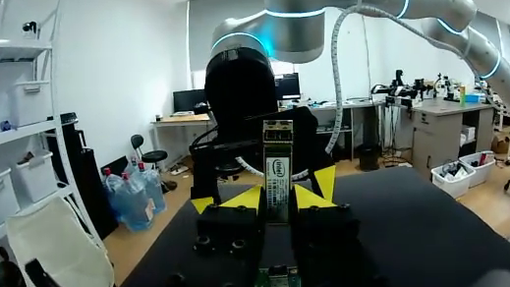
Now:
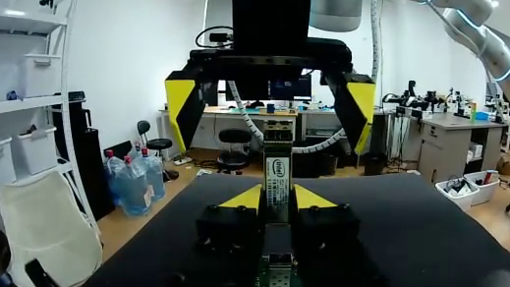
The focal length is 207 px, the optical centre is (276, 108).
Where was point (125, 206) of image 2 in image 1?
[128, 222]
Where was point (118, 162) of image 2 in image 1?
[116, 179]
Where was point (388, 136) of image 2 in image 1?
[380, 126]
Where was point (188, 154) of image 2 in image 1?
[183, 163]
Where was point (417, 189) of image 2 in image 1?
[411, 183]
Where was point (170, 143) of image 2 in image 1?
[165, 155]
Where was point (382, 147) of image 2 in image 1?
[375, 138]
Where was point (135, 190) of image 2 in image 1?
[135, 205]
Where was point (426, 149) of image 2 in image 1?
[419, 136]
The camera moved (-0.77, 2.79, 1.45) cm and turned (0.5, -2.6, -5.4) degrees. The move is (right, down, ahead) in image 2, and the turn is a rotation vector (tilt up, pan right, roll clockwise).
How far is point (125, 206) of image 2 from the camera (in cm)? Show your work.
In image 1: (128, 222)
Lens distortion: too large to triangulate
Estimated depth ~ 124.3 cm
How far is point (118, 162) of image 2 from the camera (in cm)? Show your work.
In image 1: (116, 179)
Lens distortion: too large to triangulate
Estimated depth ~ 133.7 cm
